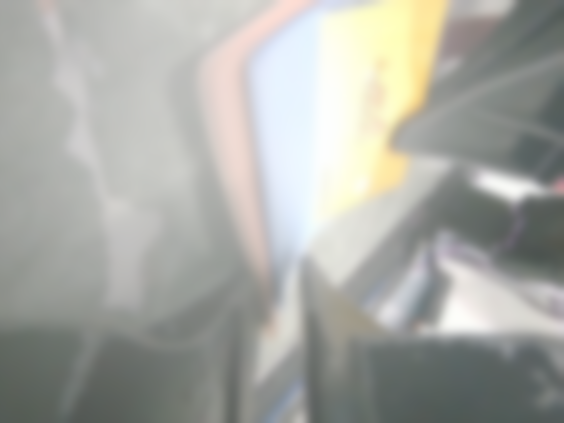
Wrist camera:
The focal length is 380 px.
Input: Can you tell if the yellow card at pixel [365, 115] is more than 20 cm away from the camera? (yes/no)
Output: no
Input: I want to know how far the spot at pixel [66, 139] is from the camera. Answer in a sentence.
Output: Relative to the camera, the spot at pixel [66, 139] sits at a depth of 7.4 cm.
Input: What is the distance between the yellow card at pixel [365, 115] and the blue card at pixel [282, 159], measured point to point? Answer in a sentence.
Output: The real-world distance between the yellow card at pixel [365, 115] and the blue card at pixel [282, 159] is approximately 5.0 cm.
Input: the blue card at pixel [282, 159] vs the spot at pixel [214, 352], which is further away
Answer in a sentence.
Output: Of the blue card at pixel [282, 159] and the spot at pixel [214, 352], the more distant from the viewpoint is the blue card at pixel [282, 159].
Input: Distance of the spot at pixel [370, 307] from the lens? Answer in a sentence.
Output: Judging by eye, the spot at pixel [370, 307] is 34.1 cm from the camera.
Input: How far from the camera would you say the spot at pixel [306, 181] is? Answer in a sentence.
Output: The camera is separated from the spot at pixel [306, 181] by 13.1 cm.
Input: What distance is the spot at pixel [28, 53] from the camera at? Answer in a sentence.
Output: The depth of the spot at pixel [28, 53] is 6.3 cm.
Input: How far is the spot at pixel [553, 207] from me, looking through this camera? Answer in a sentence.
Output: Along the camera's viewing axis, the spot at pixel [553, 207] is 35.7 cm out.
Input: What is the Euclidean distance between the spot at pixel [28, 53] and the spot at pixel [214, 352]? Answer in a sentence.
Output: The distance from the spot at pixel [28, 53] to the spot at pixel [214, 352] is 5.9 cm.
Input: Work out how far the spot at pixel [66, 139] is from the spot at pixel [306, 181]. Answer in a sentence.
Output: Taking depth into account, the spot at pixel [66, 139] and the spot at pixel [306, 181] are 7.5 cm apart.
